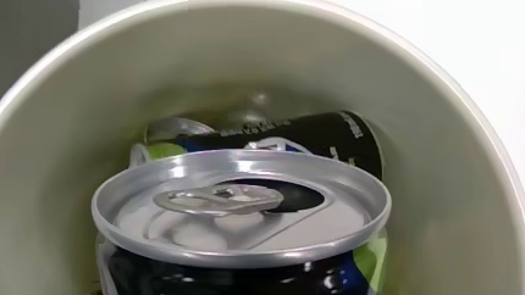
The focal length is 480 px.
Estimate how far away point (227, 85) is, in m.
0.231
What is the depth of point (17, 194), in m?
0.193
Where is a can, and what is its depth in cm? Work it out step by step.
Position in the image: (351, 138)
Endpoints: (145, 133), (378, 145)
Apparent size = √((378 − 145)² + (145 − 133)²) = 233 px
Real size ≈ 11.1 cm
Distance from the camera = focal length × real size / apparent size = 480 × 11.1 / 233 = 22.9 cm
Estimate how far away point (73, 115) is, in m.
0.197
